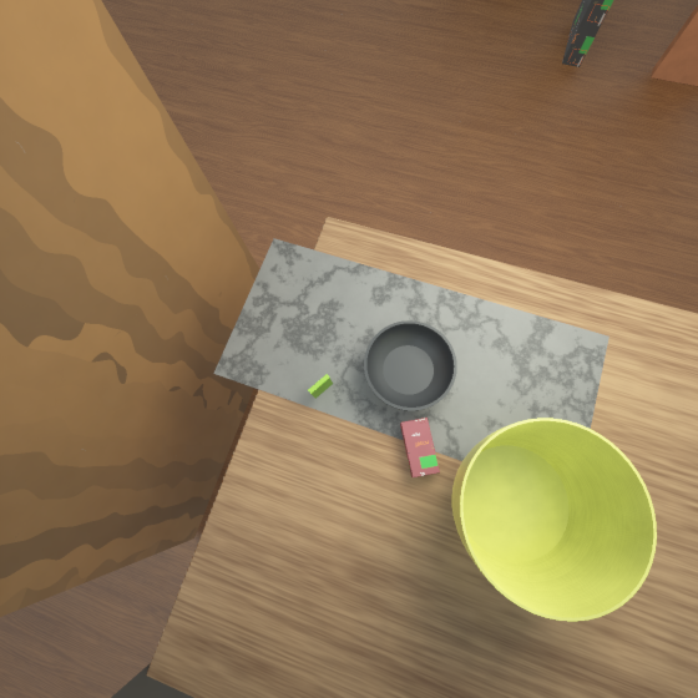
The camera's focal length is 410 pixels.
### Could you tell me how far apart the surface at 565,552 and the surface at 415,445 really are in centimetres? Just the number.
26.2

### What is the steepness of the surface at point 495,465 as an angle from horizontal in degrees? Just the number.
0

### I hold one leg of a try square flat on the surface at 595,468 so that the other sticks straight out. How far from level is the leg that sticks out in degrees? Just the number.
7

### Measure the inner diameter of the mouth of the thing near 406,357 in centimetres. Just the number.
14.3

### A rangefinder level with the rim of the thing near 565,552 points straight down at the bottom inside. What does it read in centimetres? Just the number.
16.5

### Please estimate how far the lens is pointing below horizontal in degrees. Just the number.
74

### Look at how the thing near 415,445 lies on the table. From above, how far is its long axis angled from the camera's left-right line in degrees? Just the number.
80

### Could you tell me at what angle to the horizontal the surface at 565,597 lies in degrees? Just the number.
85

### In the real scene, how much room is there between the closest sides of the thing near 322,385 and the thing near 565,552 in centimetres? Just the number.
24.0

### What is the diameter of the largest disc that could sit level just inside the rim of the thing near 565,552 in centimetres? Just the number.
21.9

